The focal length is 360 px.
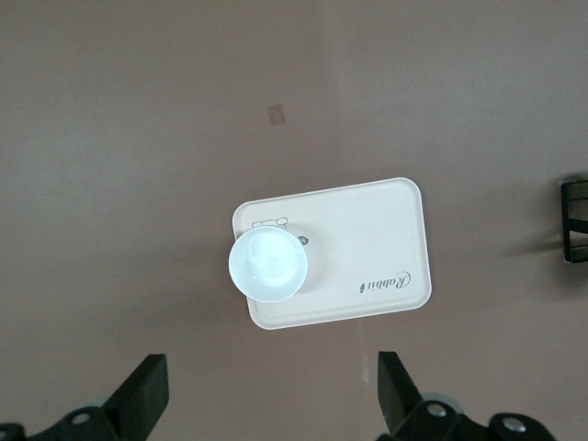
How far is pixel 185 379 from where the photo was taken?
0.63m

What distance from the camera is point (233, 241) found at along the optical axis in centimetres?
59.3

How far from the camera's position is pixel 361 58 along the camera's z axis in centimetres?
54.5

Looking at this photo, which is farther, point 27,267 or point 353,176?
point 27,267

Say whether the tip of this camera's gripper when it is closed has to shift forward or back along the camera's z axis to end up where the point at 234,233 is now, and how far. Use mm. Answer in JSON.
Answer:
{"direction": "forward", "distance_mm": 426}

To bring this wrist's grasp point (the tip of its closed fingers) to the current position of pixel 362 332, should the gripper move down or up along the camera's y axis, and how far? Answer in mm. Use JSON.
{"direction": "down", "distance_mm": 122}

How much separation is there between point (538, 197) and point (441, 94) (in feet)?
0.76

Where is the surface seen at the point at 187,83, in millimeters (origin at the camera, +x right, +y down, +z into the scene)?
(-172, -223, 559)

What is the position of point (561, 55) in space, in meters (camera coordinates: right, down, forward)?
(0.401, -0.256, 0.536)

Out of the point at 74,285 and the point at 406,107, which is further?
the point at 74,285

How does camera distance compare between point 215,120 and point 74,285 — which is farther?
point 74,285

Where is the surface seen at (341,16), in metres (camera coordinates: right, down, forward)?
(0.068, -0.317, 0.538)

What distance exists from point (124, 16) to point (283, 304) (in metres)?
0.52

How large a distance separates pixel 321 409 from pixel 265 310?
20.7 cm

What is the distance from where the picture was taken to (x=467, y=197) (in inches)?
22.47

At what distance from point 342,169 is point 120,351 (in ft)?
1.64

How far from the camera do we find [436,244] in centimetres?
58.3

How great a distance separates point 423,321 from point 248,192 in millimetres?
364

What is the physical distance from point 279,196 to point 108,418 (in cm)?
48.4

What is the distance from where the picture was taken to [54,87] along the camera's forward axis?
567 mm

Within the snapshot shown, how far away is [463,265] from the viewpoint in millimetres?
587

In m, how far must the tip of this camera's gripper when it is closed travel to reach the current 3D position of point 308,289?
0.44

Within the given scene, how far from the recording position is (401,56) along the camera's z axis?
543 mm

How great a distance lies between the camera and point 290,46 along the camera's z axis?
54.6 cm

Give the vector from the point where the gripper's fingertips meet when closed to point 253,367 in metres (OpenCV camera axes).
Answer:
(-0.067, 0.188, 0.459)
